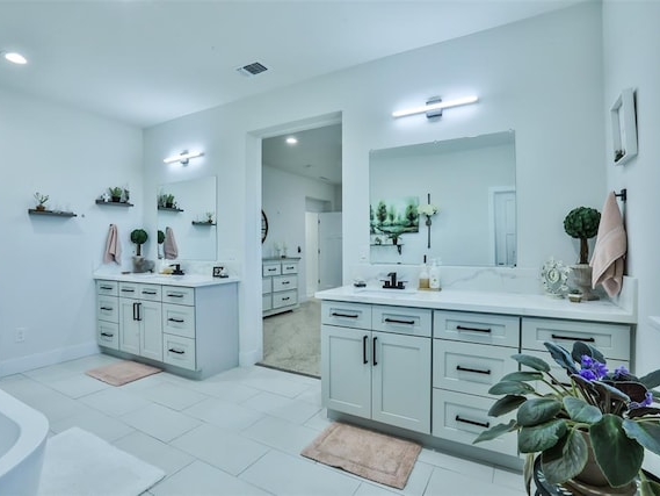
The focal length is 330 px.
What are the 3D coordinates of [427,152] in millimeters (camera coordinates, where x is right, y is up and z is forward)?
(769, 746, 2589)

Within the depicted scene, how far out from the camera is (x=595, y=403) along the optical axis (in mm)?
805

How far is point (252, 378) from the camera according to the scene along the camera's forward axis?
3.23m

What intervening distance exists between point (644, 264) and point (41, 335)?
16.3 feet

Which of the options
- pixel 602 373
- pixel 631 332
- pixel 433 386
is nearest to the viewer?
pixel 602 373

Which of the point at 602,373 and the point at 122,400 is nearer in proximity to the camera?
the point at 602,373

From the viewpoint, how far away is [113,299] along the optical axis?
3820 mm

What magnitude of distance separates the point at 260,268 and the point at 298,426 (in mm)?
1826

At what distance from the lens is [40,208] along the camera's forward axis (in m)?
3.51

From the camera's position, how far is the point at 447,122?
250 cm

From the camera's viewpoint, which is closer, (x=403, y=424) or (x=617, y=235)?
(x=617, y=235)

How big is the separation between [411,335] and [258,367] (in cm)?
206

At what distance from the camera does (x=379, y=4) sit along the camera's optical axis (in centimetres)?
216

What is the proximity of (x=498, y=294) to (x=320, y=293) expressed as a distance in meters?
1.22

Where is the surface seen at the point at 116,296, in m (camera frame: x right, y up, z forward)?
(-2.37, -0.54, 3.78)

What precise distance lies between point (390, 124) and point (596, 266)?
175cm

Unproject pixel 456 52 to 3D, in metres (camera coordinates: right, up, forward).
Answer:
(0.95, 1.47, 2.47)

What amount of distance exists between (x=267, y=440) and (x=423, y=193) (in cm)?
209

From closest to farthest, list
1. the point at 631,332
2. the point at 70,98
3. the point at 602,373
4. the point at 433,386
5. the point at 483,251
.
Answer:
the point at 602,373 → the point at 631,332 → the point at 433,386 → the point at 483,251 → the point at 70,98

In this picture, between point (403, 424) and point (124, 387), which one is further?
point (124, 387)

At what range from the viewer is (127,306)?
3.68m

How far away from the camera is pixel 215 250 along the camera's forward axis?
379 centimetres

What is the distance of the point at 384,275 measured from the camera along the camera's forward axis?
2.72m
